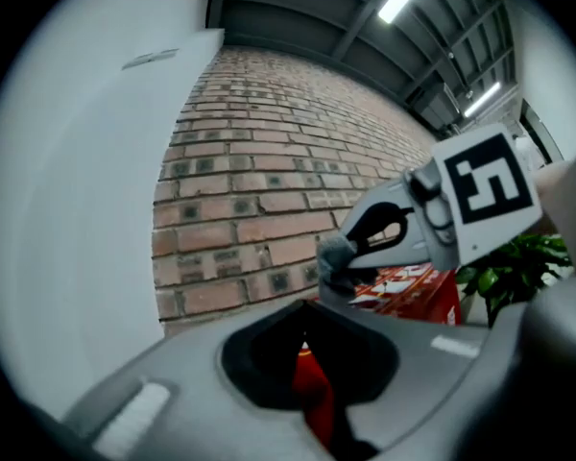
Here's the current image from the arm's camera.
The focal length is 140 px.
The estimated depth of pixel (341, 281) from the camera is 15 centimeters.
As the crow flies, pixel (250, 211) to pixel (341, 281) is 23 centimeters.
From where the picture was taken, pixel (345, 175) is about 44 centimeters away.
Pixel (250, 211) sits 31 centimeters from the camera.
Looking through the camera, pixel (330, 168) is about 42 centimeters away.
